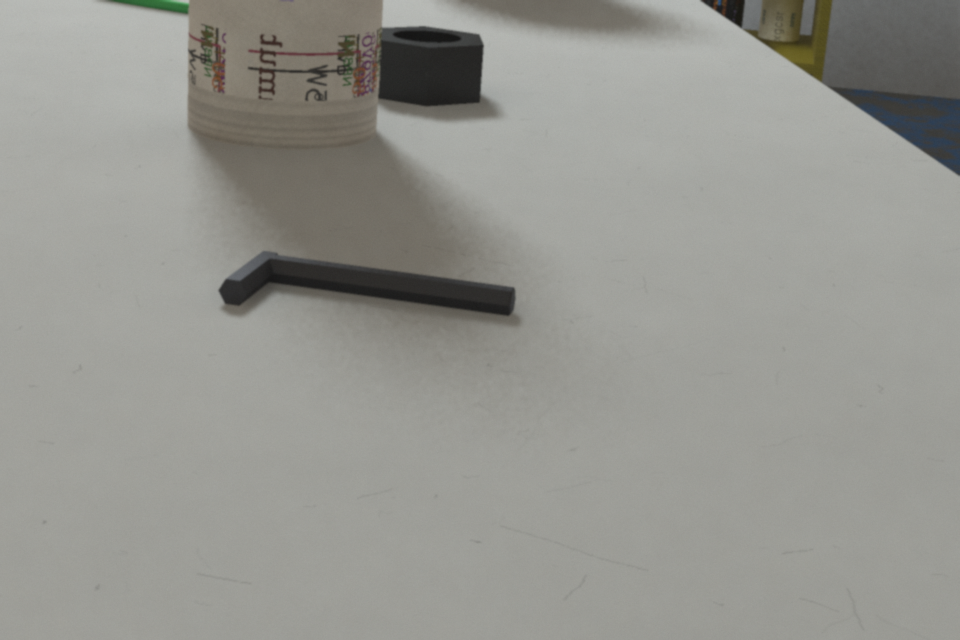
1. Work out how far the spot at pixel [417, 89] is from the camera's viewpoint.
About 60.6 cm
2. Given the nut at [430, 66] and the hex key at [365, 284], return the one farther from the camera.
The nut
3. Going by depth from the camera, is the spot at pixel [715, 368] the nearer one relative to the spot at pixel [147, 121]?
Yes
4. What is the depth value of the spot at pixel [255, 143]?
About 53.2 cm
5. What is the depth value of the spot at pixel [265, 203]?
About 47.3 cm
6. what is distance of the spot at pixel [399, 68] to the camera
About 60.6 cm
